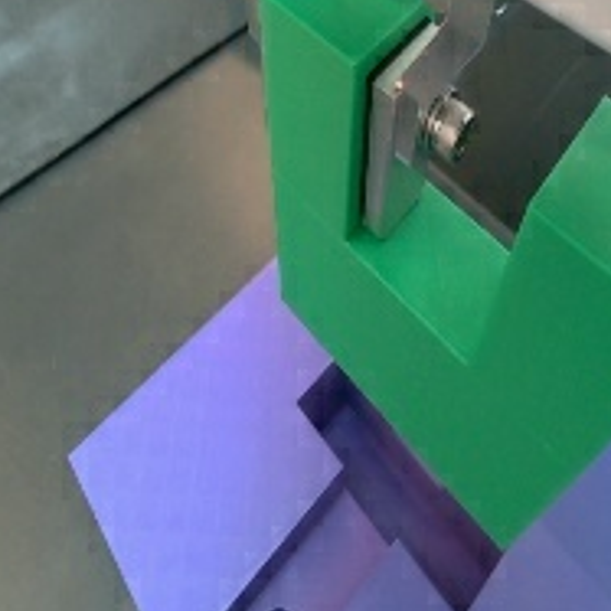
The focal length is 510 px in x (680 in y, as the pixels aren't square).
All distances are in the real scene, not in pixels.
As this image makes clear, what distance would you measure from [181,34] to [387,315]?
407mm

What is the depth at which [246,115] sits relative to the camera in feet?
1.459

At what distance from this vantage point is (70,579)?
28.7 centimetres

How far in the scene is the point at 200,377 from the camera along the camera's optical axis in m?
0.272

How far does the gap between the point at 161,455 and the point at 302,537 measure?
0.245 ft

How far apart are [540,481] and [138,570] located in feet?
0.575

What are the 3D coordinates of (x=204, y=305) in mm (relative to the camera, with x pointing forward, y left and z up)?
(359, 71, 0)

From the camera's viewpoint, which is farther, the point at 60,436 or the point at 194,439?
the point at 60,436

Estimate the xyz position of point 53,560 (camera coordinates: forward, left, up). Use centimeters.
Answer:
(29.2, 14.0, -10.7)

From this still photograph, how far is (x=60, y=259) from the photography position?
39.0cm

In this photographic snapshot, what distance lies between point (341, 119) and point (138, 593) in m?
0.185

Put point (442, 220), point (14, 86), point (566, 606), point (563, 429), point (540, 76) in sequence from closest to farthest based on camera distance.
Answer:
point (563, 429), point (442, 220), point (566, 606), point (540, 76), point (14, 86)

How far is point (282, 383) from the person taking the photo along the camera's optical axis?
26.7 centimetres

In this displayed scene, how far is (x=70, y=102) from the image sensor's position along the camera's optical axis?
43.9 cm

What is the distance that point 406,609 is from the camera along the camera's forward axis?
8.54 inches

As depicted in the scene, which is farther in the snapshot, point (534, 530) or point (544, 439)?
point (534, 530)

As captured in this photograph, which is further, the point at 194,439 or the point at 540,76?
the point at 540,76

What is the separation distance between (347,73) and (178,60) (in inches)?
16.11

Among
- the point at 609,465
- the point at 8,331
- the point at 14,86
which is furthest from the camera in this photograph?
the point at 14,86

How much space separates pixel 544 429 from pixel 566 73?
247mm

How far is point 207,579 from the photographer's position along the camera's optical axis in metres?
0.228

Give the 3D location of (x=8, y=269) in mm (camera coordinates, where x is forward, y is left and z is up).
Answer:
(389, 227, 21)

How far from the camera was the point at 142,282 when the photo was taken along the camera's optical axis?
0.373 metres
